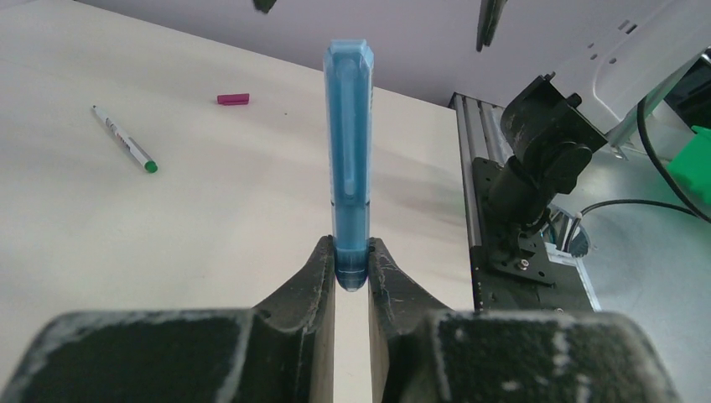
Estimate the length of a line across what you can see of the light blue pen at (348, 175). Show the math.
Physical size ≈ 8.1 cm
Edges: (348, 40), (348, 290)
Size in pixels = 290 - 40 = 250 px
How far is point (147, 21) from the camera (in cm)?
64.5
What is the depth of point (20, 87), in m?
0.405
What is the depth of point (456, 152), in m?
0.515
